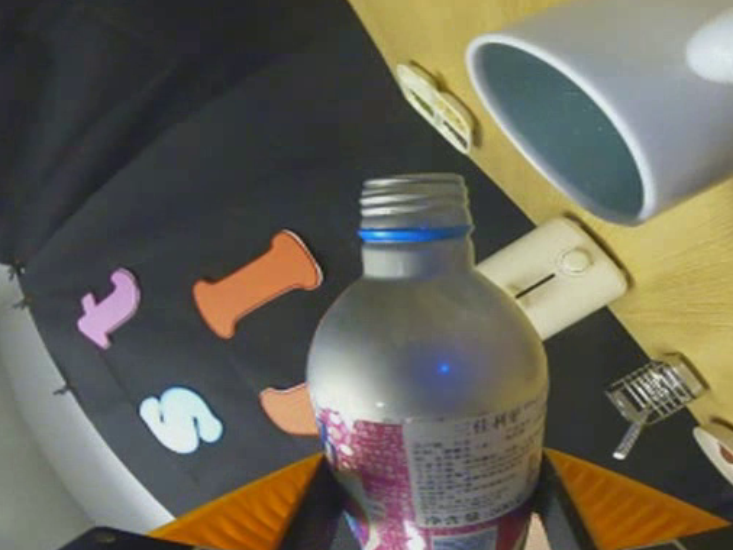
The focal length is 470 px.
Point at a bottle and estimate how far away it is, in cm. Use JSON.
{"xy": [425, 358], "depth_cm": 10.2}
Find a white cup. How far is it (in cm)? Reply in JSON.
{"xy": [649, 83], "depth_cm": 8.2}
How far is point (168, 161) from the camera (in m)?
0.876
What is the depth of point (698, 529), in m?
0.084
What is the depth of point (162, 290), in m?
0.961
